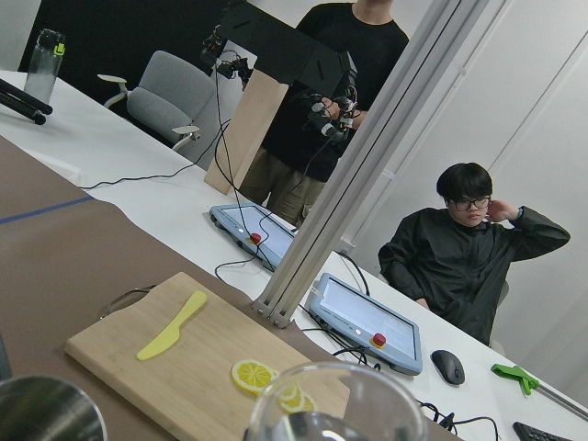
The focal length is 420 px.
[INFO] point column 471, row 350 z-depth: 1.28 m
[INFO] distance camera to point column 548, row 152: 2.29 m
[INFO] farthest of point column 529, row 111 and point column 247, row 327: point column 529, row 111
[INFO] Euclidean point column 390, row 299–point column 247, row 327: 0.76 m
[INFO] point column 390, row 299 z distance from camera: 1.31 m
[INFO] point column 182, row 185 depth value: 1.29 m
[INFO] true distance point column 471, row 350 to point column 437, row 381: 0.31 m
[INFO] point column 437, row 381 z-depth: 1.03 m
